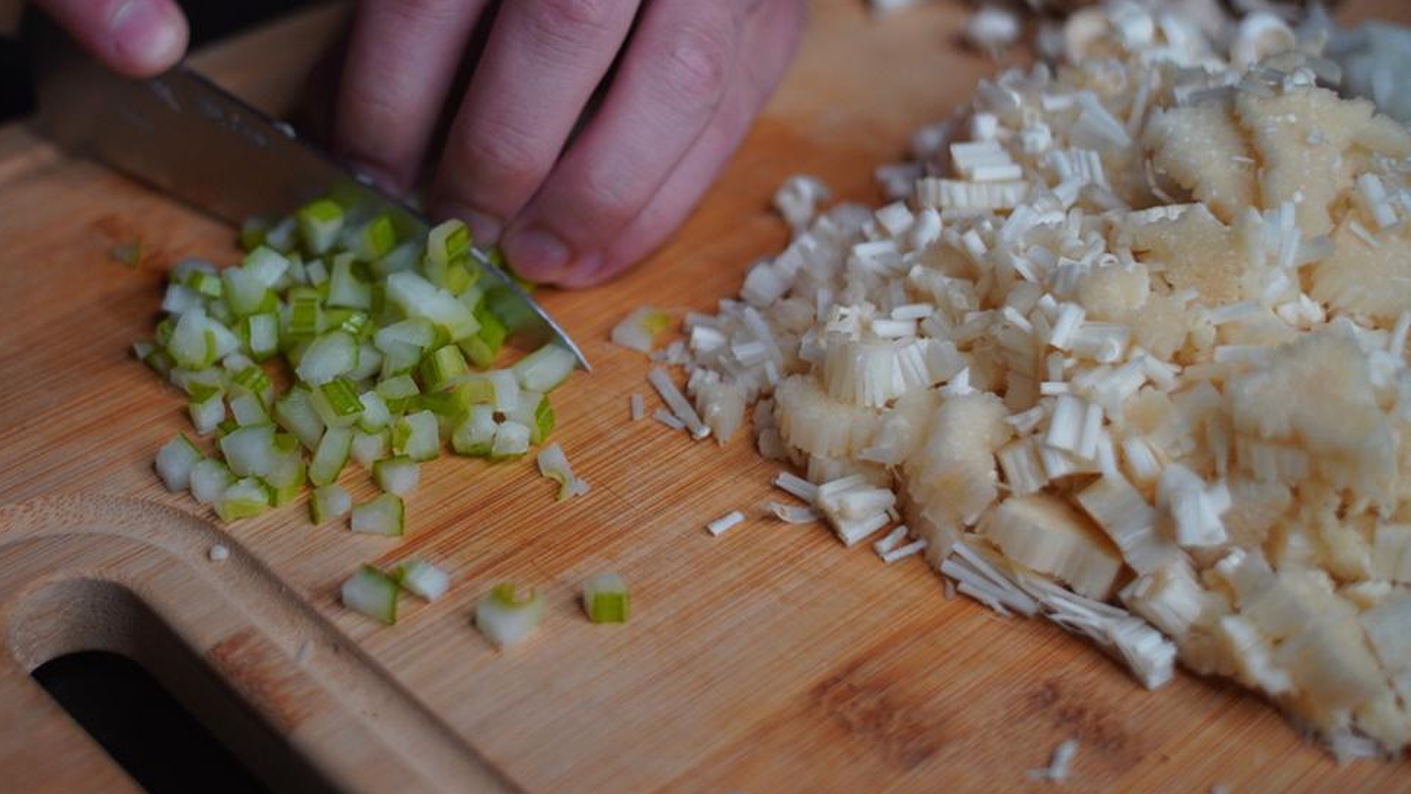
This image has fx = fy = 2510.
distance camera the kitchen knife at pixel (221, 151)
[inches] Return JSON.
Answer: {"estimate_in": 18.1}
